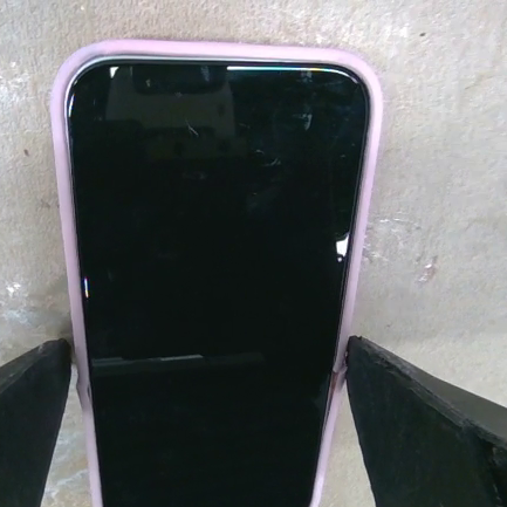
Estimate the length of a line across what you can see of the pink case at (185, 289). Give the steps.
Physical size ≈ 7.8 cm
Opposite edges: (68, 289), (355, 289)
Apparent size = 355 - 68 = 287 px
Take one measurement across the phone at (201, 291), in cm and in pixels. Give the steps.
Physical size ≈ 7.8 cm
Opposite edges: (69, 287), (353, 296)
Apparent size = √((353 - 69)² + (296 - 287)²) = 284 px
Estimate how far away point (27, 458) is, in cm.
11.6
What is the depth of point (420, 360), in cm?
16.2
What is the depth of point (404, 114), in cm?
12.9
